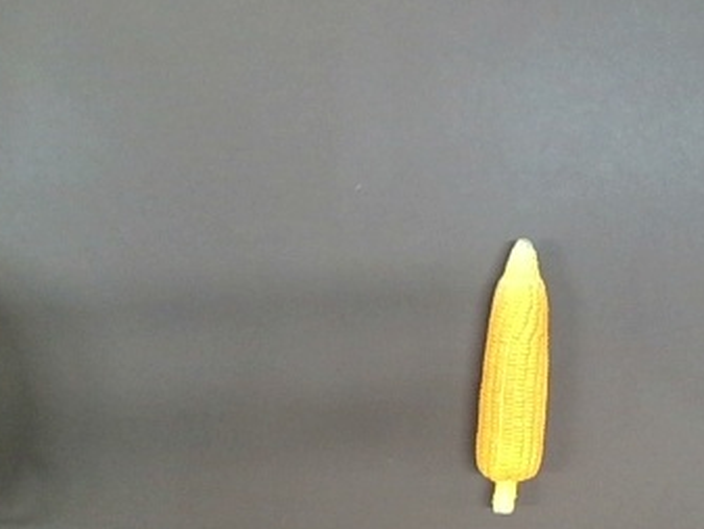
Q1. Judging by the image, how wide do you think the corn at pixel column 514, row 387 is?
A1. 0.046 metres

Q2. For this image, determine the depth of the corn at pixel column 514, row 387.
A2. 0.596 metres

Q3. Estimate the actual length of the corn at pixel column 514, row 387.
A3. 0.212 metres

